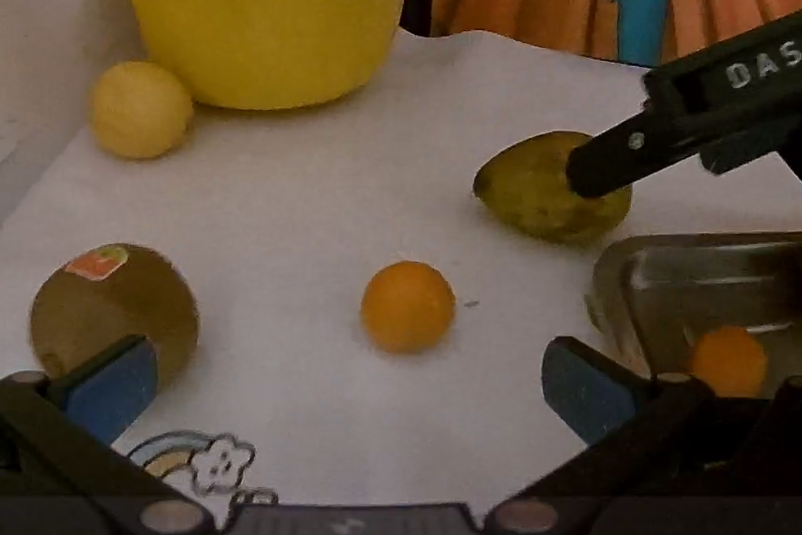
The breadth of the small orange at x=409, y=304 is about 3cm.
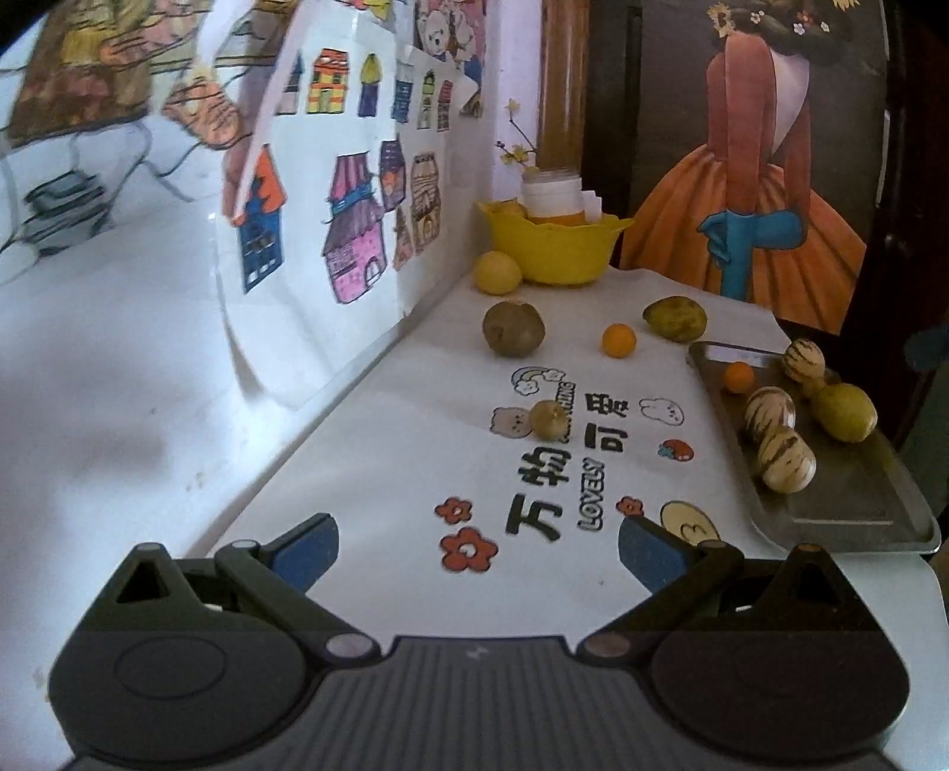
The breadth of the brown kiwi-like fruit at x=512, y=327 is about 6cm.
